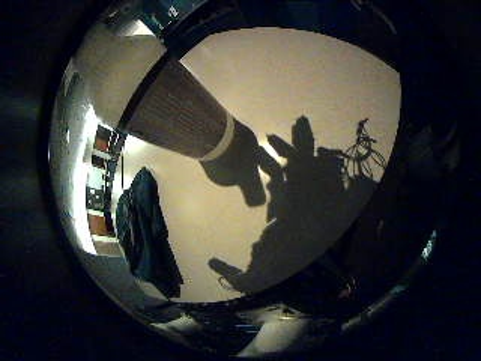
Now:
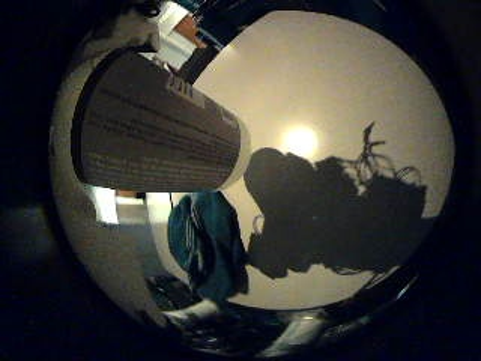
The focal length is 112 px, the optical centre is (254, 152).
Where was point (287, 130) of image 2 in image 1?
hidden
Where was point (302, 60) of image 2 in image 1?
[206, 68]
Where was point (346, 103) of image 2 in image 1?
[221, 83]
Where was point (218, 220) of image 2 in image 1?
[142, 188]
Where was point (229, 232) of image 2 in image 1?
[149, 201]
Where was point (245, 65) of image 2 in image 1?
hidden
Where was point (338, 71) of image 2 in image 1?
[224, 66]
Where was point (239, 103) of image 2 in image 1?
hidden
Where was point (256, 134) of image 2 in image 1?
hidden
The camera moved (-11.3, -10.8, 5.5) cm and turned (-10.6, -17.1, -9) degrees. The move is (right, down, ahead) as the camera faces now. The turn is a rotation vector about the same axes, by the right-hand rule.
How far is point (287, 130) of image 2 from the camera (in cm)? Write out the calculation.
In image 1: hidden, so can't triangulate
Depth by eye ≈ 16.4 cm
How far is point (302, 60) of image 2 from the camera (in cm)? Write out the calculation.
In image 1: (206, 68)
Lens distortion: too large to triangulate
Depth by eye ≈ 16.7 cm
